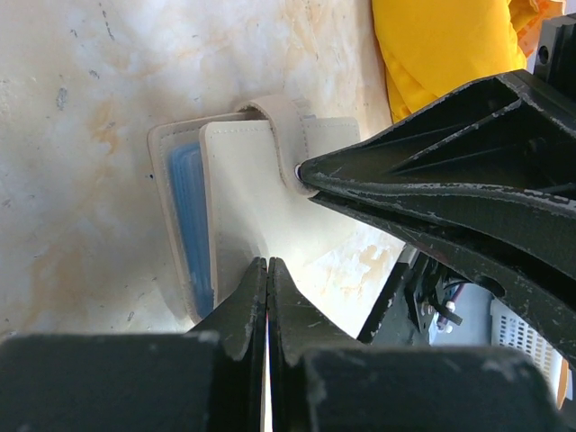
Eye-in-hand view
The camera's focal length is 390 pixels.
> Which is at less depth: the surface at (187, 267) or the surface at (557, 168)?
The surface at (557, 168).
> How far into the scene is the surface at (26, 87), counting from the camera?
About 3.9 inches.
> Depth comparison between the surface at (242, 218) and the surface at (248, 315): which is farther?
The surface at (242, 218).
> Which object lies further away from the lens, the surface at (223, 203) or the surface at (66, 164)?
The surface at (223, 203).
